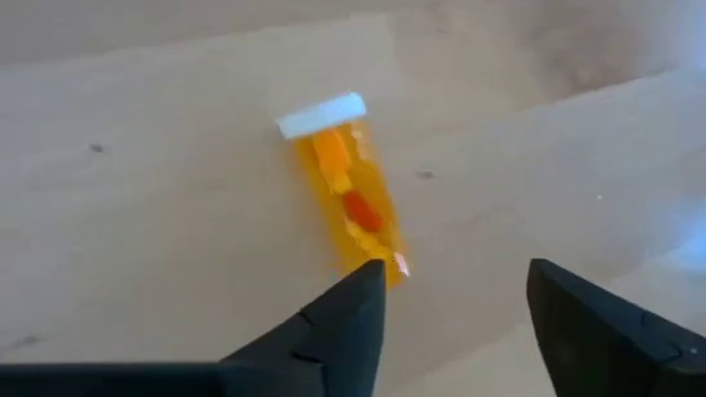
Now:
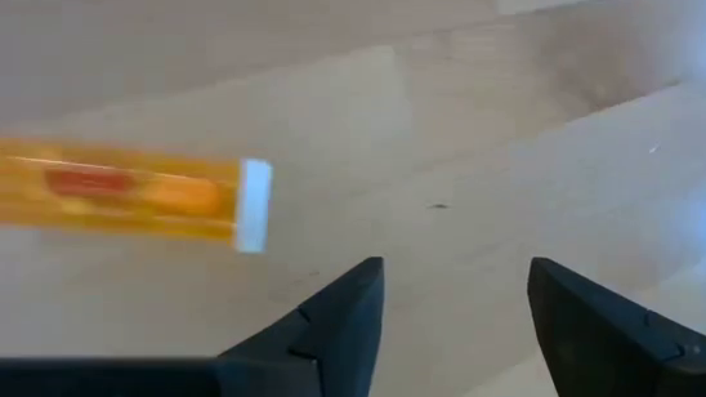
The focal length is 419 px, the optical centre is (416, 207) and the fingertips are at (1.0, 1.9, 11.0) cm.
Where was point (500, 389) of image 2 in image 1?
[485, 360]
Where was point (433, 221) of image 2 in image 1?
[420, 189]
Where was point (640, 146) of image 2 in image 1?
[622, 131]
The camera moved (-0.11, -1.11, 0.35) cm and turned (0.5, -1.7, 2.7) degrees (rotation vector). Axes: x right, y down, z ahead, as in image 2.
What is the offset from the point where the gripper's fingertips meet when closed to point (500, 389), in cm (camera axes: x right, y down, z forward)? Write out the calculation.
Same point in image 1: (485, 360)
Lens distortion: small
Corrected for the turn = (485, 360) rotated by (-0.5, 1.7, -2.7) degrees = (505, 361)
Parallax in y = 361 - 389 = -28 px
Pixels from centre = 361 - 207 = 154 px
Depth = (focal length * move down - pixels from centre * move ahead) / parallax = (419 * (-1.11) - 154 * 0.35) / (-28) = (-465.09 - 53.9) / (-28) = -518.99 / (-28) = 18.5 cm
Right of the camera = (x - centre x) * depth / focal length = (500 - 416) * 18.5 / 419 = 3.7 cm
Down from the camera = (y - centre y) * depth / focal length = (389 - 207) * 18.5 / 419 = 8.0 cm
From the fingertips = (right, down, depth) - fingertips = (3.7, 8.0, 18.5) - (1.0, 1.9, 11.0) = (2.7, 6.1, 7.5) cm
Between the fingers? no
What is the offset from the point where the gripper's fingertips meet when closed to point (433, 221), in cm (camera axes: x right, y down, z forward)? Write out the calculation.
Same point in image 1: (420, 189)
Lens distortion: small
Corrected for the turn = (420, 189) rotated by (-0.5, 1.7, -2.7) degrees = (432, 192)
Parallax in y = 192 - 221 = -29 px
Pixels from centre = 192 - 207 = -15 px
Depth = (focal length * move down - pixels from centre * move ahead) / parallax = (419 * (-1.11) - (-15) * 0.35) / (-29) = (-465.09 - (-5.25)) / (-29) = -459.84 / (-29) = 15.9 cm
Right of the camera = (x - centre x) * depth / focal length = (433 - 416) * 15.9 / 419 = 0.6 cm
Down from the camera = (y - centre y) * depth / focal length = (221 - 207) * 15.9 / 419 = 0.5 cm
From the fingertips = (right, down, depth) - fingertips = (0.6, 0.5, 15.9) - (1.0, 1.9, 11.0) = (-0.4, -1.4, 4.9) cm
Between the fingers? no
